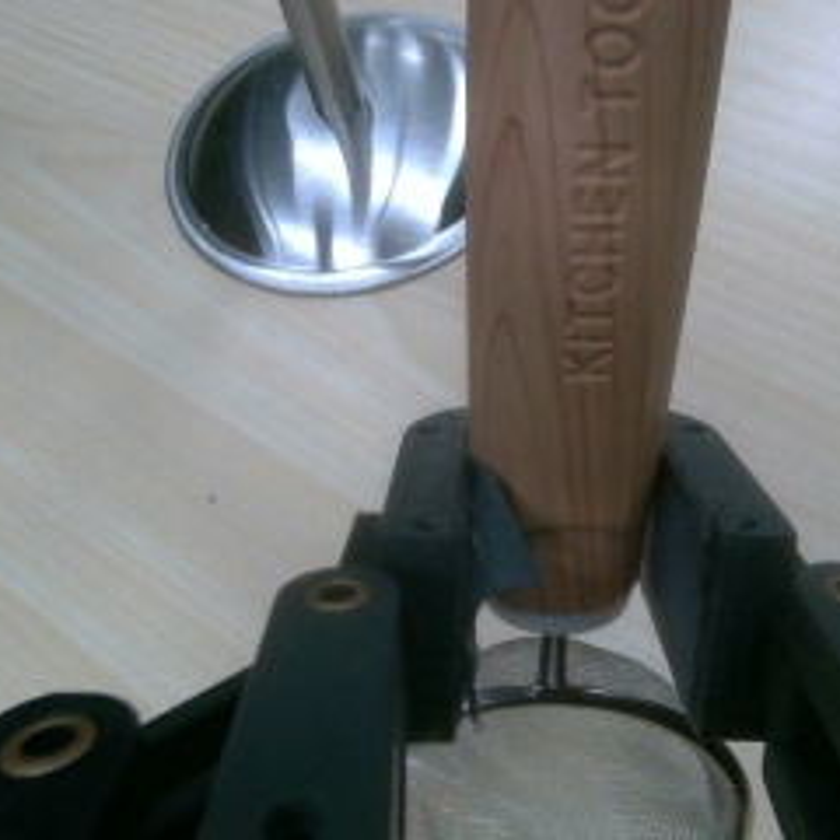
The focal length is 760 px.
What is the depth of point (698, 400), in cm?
24.3
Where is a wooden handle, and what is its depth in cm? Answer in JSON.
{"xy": [593, 78], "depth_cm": 7.0}
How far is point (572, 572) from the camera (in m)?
0.092
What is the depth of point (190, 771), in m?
0.064
